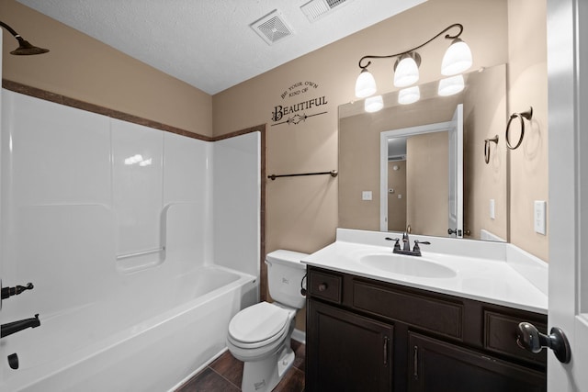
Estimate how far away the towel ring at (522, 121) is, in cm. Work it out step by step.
Edge pixels: (531, 106), (513, 150)
Actual size ≈ 20.3 cm
Size in pixels = sqrt((531 - 513)^2 + (150 - 106)^2) = 48 px
Focal length ≈ 210 px
Distance from the camera = focal length * actual size / size in pixels = 210 * 20.3 / 48 = 88.8 cm
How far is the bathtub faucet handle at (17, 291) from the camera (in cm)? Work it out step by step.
Edge pixels: (0, 294), (33, 283)
Actual size ≈ 15.3 cm
Size in pixels = sqrt((33 - 0)^2 + (294 - 283)^2) = 35 px
Distance from the camera = focal length * actual size / size in pixels = 210 * 15.3 / 35 = 91.8 cm
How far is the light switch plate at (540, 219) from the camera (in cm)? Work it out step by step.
Edge pixels: (539, 200), (539, 234)
Actual size ≈ 13.2 cm
Size in pixels = 234 - 200 = 34 px
Distance from the camera = focal length * actual size / size in pixels = 210 * 13.2 / 34 = 81.5 cm
